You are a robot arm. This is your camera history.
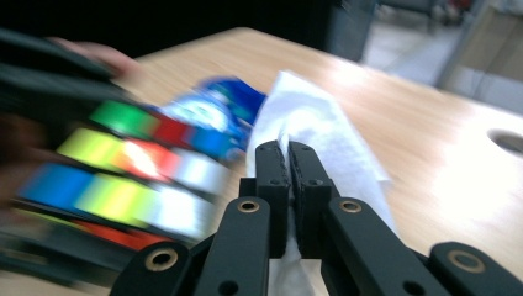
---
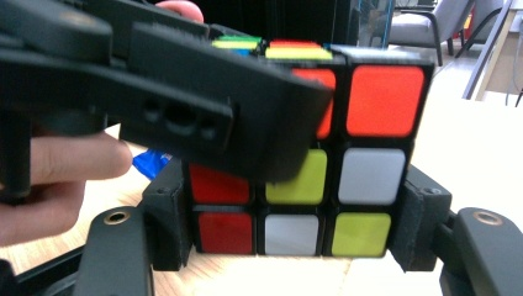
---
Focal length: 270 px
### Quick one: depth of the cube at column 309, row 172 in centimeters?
7.0 cm

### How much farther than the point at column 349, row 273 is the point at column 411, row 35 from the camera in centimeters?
266.5 cm

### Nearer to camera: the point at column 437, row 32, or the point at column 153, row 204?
the point at column 153, row 204

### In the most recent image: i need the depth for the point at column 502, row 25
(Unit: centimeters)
118.6 cm

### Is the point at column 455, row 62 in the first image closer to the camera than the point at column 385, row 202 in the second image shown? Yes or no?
no

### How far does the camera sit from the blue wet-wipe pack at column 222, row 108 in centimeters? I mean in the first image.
31.9 cm

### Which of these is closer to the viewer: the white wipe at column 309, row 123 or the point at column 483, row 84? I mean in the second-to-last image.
the white wipe at column 309, row 123

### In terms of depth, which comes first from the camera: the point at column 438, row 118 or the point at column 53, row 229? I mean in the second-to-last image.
the point at column 53, row 229

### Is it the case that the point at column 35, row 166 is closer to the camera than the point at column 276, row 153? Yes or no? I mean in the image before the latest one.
no

